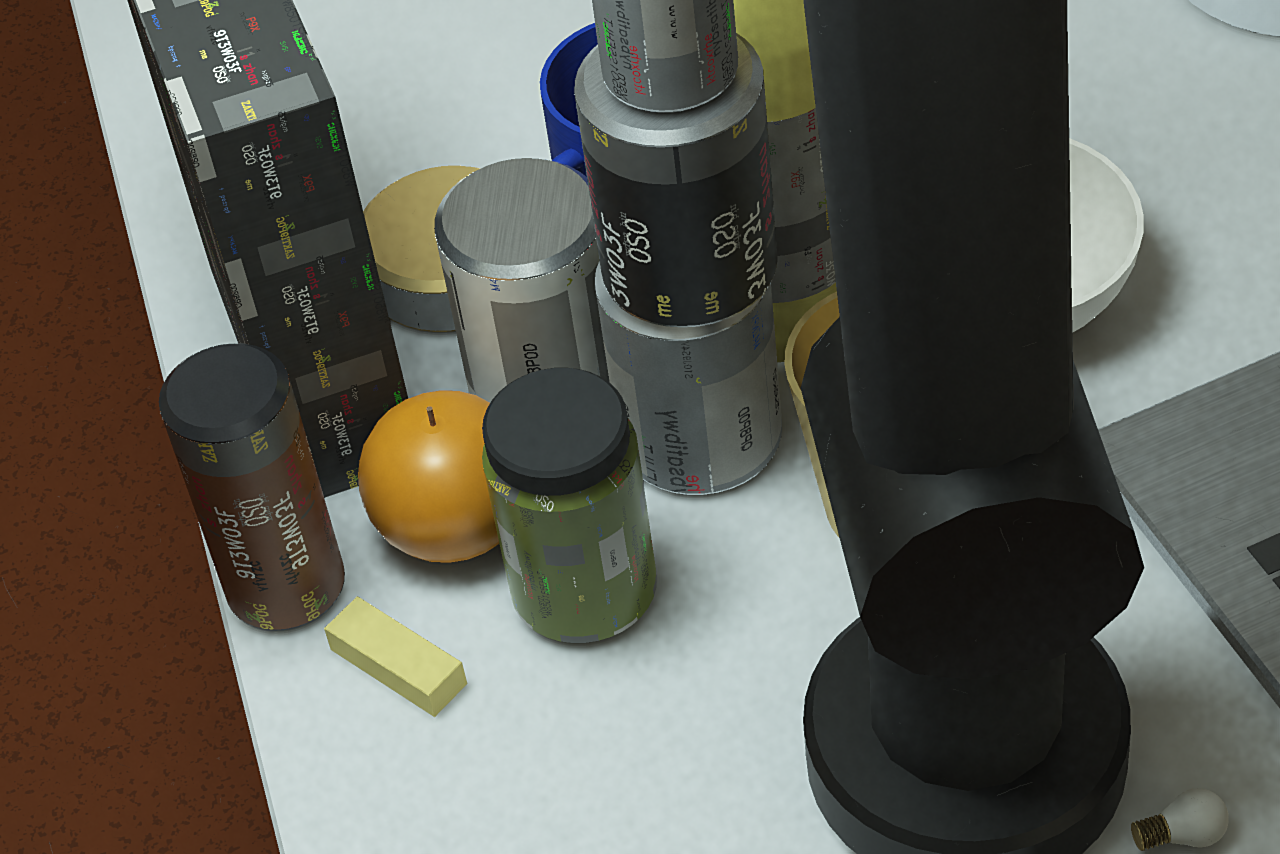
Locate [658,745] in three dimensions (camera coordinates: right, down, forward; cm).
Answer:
(0.8, 13.1, 107.7)

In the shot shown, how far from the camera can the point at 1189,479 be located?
3.698 feet

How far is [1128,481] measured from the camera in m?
1.129

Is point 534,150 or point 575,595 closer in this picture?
point 575,595

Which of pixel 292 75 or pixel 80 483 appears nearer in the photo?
pixel 292 75

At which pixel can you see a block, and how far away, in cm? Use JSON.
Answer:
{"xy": [396, 656], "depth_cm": 109.9}

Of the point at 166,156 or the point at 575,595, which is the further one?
the point at 166,156

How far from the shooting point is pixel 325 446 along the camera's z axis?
1157 millimetres

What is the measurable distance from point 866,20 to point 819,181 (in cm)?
40.8

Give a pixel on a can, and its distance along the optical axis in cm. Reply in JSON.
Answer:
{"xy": [253, 484], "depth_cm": 105.7}

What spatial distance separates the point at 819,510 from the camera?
1150mm

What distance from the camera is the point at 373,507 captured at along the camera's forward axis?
3.669 feet

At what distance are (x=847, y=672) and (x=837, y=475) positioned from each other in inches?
6.38

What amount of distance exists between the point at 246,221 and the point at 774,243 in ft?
0.707

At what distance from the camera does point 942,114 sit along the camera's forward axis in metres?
0.742

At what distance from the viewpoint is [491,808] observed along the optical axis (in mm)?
1065

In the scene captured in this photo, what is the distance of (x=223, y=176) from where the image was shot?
1028 millimetres

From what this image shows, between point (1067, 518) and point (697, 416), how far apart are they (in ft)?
0.923

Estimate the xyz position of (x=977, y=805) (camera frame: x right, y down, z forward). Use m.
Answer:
(0.129, 0.145, 1.004)
